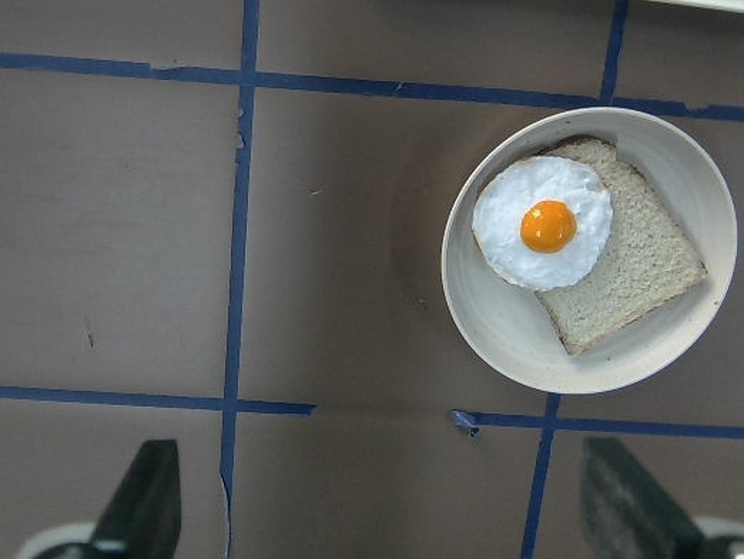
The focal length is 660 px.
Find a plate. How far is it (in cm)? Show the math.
Pixel: (500, 317)
Endpoints: (442, 250), (736, 250)
Span in the image = 736 − 442 = 294 px
Actual span ≈ 19.9 cm
Depth = focal length × actual span ÷ span in the image = 660 × 19.9 ÷ 294 = 44.7 cm
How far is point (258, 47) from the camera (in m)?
0.435
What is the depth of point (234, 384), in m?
0.490
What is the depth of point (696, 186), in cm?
44.3
